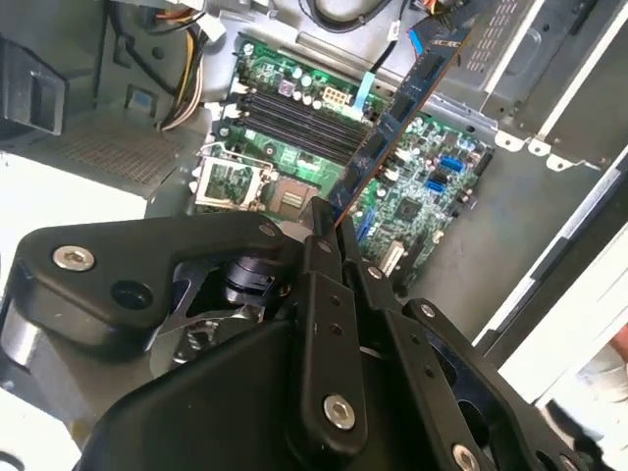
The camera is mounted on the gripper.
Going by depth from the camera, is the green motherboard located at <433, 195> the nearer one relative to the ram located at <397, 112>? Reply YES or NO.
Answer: NO
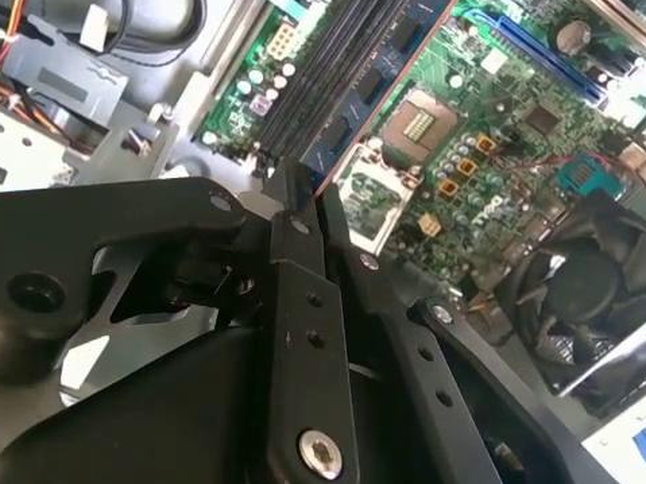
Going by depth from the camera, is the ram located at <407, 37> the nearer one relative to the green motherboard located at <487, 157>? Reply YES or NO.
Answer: YES
